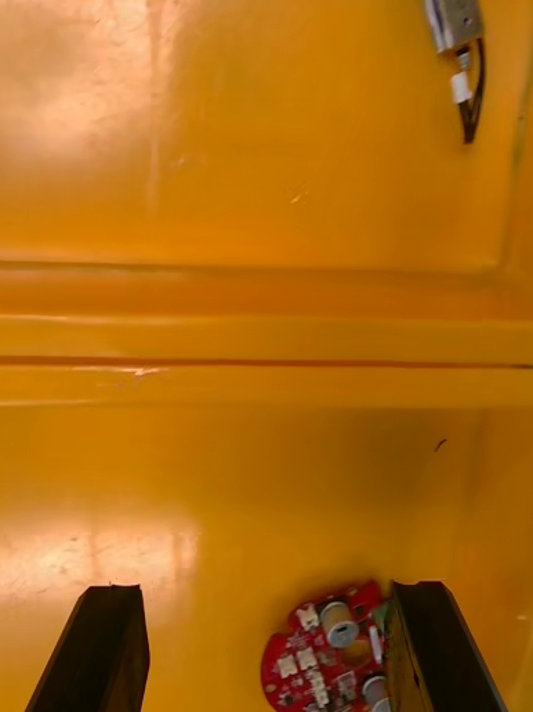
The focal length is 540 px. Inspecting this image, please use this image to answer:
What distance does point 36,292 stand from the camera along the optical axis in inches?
7.92

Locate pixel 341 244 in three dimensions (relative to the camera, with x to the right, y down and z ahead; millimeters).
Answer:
(33, -48, 234)

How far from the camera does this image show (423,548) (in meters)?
0.289

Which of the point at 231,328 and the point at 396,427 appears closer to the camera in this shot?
the point at 231,328

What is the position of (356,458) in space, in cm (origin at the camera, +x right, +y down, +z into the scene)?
(4.4, 5.0, 26.8)

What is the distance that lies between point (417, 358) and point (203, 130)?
123mm

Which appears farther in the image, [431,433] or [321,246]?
[431,433]

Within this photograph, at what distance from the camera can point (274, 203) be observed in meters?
0.227

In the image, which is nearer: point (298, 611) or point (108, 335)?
point (108, 335)

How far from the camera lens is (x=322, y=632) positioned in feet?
0.945

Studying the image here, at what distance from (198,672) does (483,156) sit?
0.987 feet

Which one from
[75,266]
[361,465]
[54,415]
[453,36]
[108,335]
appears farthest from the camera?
[361,465]

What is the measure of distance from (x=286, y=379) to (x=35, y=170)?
13.3 centimetres

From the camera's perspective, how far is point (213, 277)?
0.231m

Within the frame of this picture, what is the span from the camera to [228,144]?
0.716ft

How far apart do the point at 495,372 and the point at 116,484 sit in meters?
0.178

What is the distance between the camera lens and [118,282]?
8.60 inches

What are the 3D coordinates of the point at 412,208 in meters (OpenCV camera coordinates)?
(0.063, -0.064, 0.232)

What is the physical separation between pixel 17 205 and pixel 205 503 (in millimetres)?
160

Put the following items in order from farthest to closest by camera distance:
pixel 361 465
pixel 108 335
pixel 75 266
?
pixel 361 465
pixel 75 266
pixel 108 335

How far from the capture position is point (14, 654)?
290 millimetres

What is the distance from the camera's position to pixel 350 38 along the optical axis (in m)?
0.209

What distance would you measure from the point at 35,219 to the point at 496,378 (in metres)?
0.190
